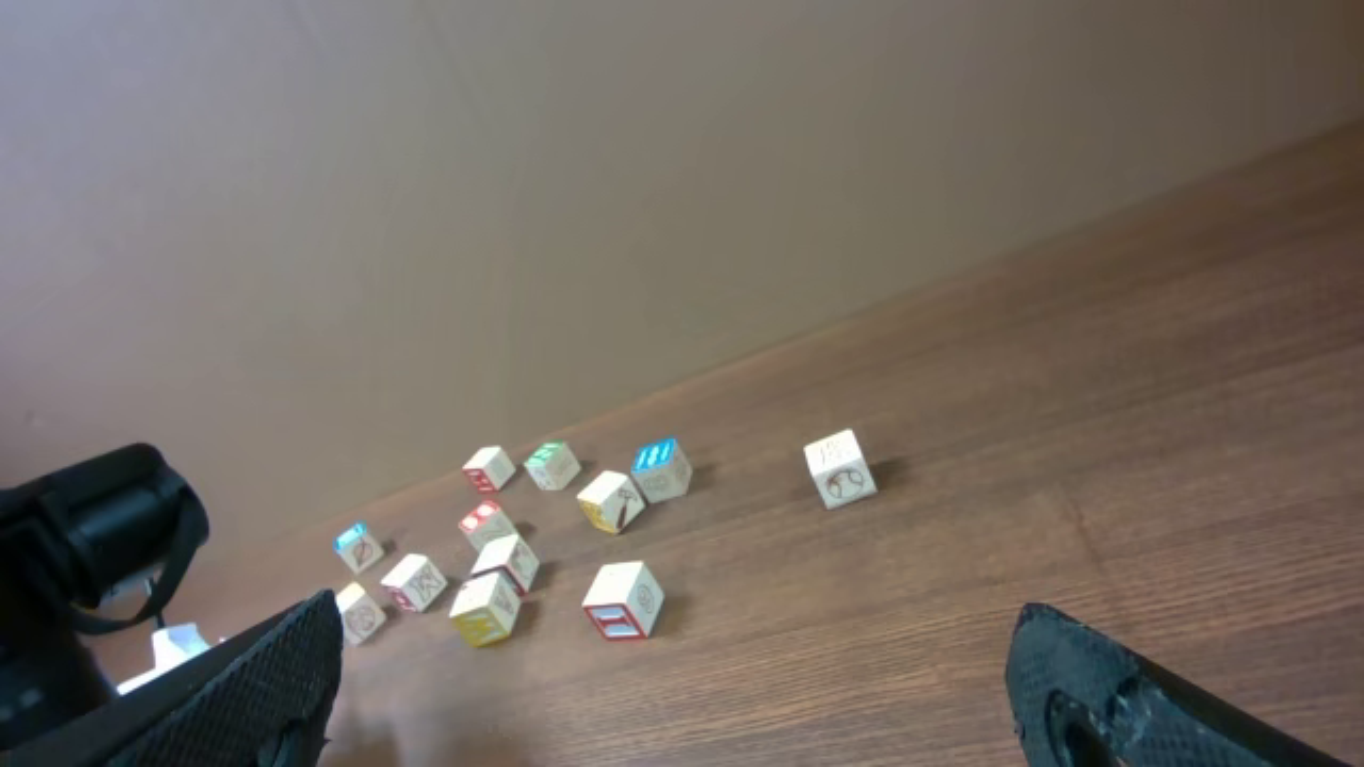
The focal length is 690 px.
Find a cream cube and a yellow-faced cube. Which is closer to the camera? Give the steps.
Cream cube: pixel (623, 606), depth ≈ 36.5 cm
Yellow-faced cube: pixel (484, 608), depth ≈ 42.3 cm
Depths: 36.5 < 42.3
Answer: cream cube
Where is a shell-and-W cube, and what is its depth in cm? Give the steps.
Position in the image: (612, 503)
Endpoints: (591, 519), (632, 482)
Size in pixels = sqrt((632 - 591)^2 + (519 - 482)^2) = 55 px
Real size ≈ 3.8 cm
Depth = focal length * real size / size in pixels = 690 * 3.8 / 55 = 47.7 cm
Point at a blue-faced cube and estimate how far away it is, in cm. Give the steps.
Position in the image: (661, 469)
Endpoints: (649, 446), (675, 497)
Size in pixels = sqrt((675 - 649)^2 + (497 - 446)^2) = 57 px
Real size ≈ 4.0 cm
Depth = focal length * real size / size in pixels = 690 * 4.0 / 57 = 48.4 cm
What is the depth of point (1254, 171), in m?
0.500
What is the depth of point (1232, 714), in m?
0.064
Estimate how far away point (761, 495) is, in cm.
44.1
